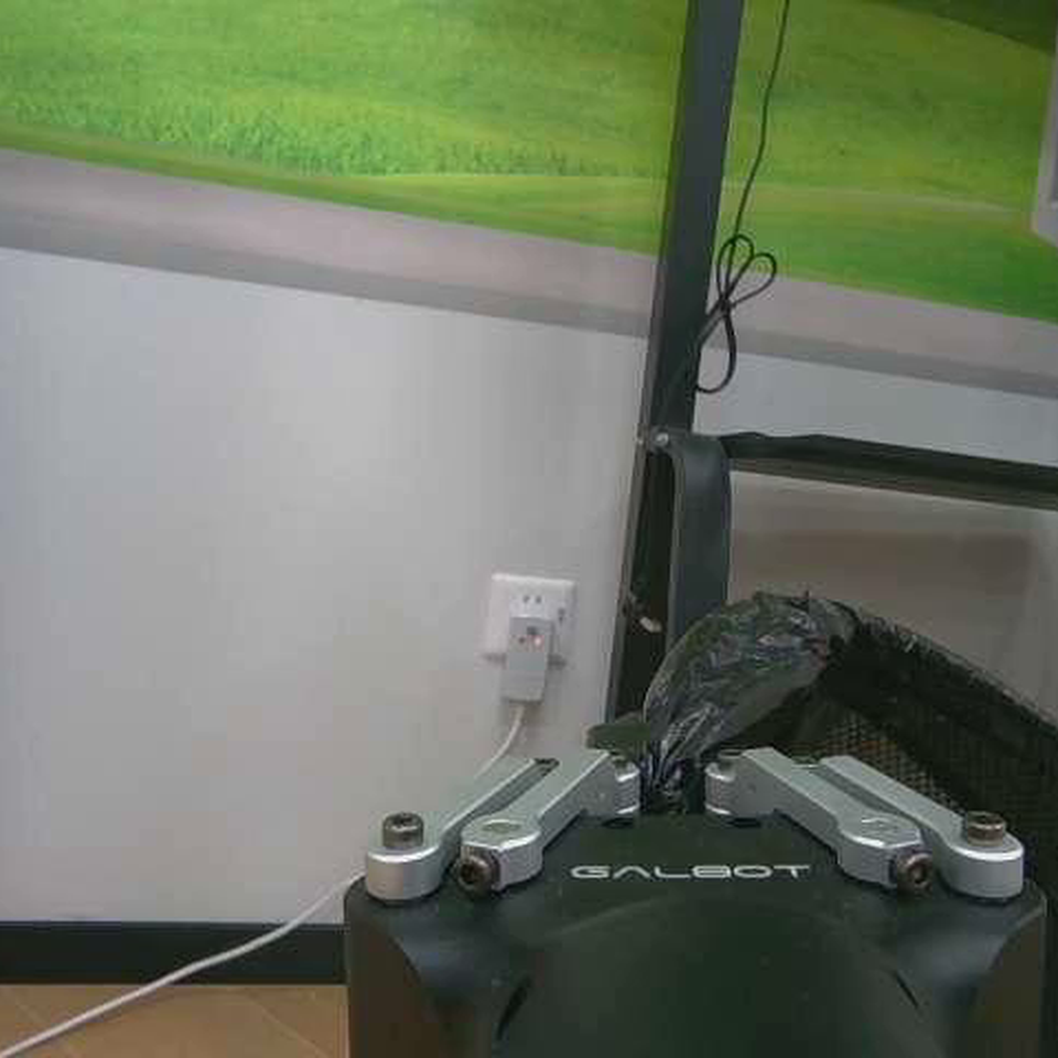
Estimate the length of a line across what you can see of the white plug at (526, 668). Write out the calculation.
Physical size ≈ 8.4 cm
Edge pixels: (522, 702), (532, 619)
Size in the image = sqrt((532 - 522)^2 + (702 - 619)^2) = 84 px
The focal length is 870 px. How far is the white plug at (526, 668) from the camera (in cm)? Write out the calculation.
Distance from the camera = focal length * physical size / size in the image = 870 * 8.4 / 84 = 87.0 cm
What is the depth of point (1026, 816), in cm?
29.2
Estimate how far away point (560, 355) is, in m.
0.885
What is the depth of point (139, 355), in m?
0.809
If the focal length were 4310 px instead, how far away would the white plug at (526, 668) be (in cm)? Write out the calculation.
Distance from the camera = focal length * physical size / size in the image = 4310 * 8.4 / 84 = 431.0 cm
